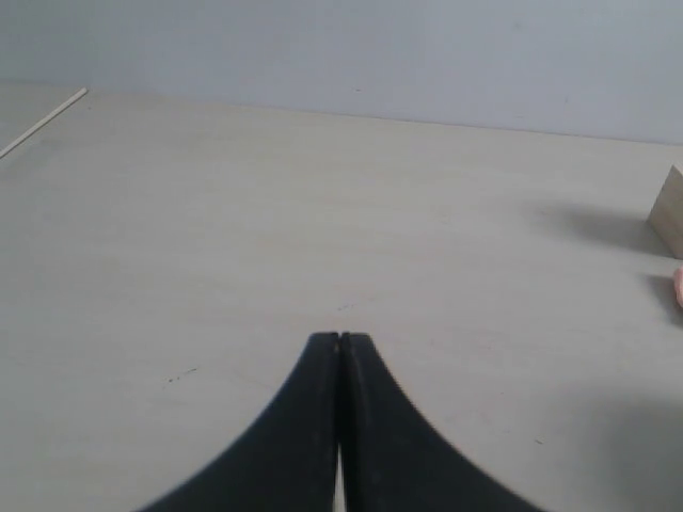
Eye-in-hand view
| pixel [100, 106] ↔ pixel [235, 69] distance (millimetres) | 171 |
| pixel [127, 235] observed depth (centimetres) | 44 |
